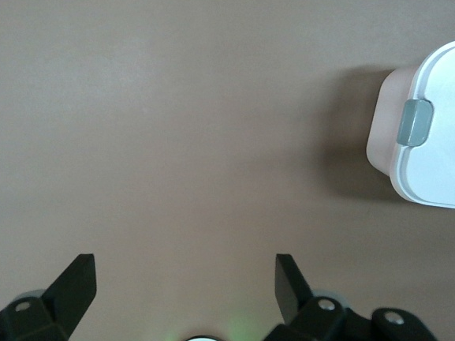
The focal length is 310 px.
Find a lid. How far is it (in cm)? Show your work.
Position in the image: (422, 169)
Edge pixels: (422, 64), (422, 203)
Span in the image = 203 - 64 = 139 px
Actual span ≈ 20.1 cm
Distance from the camera = focal length * actual span / span in the image = 310 * 20.1 / 139 = 44.8 cm
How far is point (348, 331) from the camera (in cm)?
9.9
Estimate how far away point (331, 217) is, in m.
0.613
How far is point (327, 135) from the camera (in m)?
0.582
